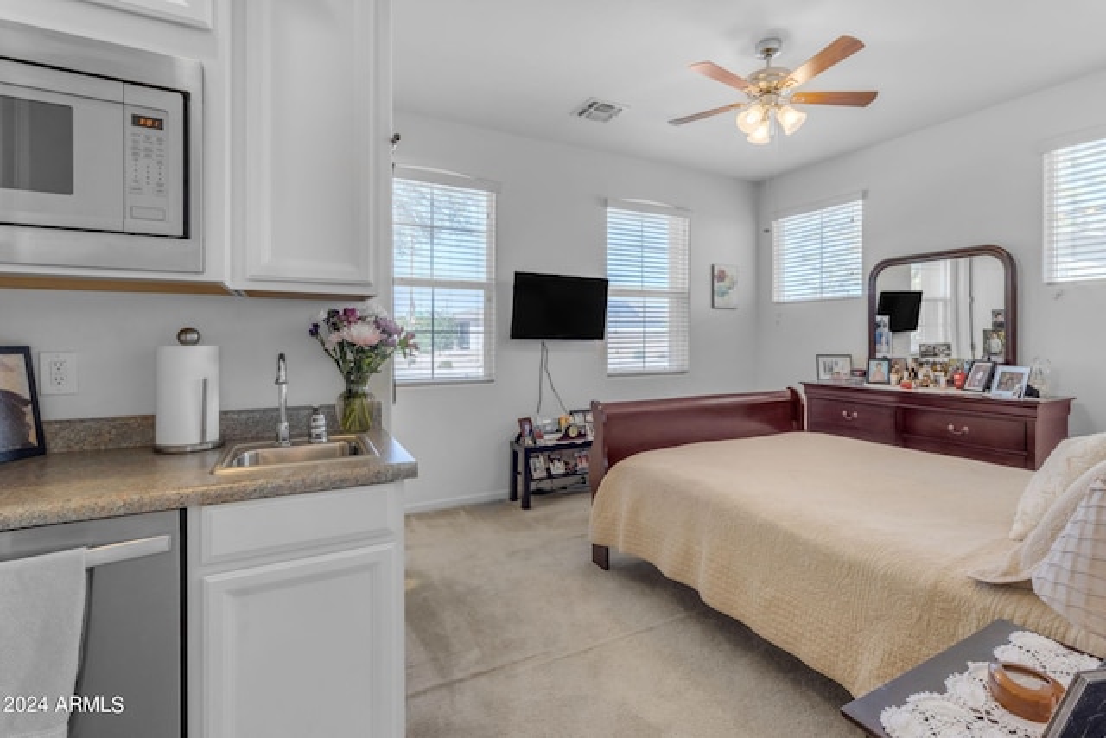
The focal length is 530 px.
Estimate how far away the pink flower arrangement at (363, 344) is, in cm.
185.9
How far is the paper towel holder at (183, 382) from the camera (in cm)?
160.7
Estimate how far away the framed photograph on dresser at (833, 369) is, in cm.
464.6
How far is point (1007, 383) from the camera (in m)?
3.426
